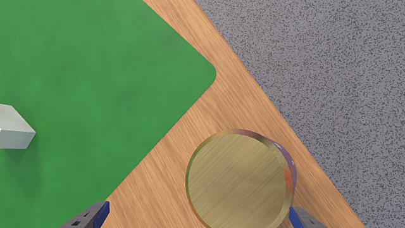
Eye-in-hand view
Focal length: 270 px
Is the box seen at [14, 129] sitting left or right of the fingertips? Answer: left
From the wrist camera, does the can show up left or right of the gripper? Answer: right
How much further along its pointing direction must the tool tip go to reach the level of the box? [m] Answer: 0.247
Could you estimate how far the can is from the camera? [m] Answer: 0.178
